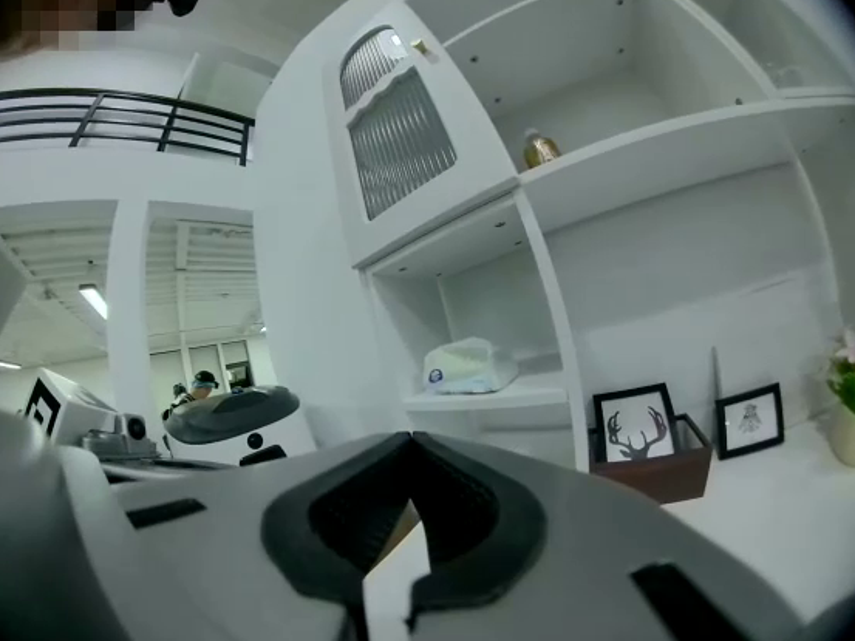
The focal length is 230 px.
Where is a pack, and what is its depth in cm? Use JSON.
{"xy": [470, 368], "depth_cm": 33.5}
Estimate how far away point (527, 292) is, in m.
0.459
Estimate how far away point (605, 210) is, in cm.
34.5
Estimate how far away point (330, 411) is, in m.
1.005
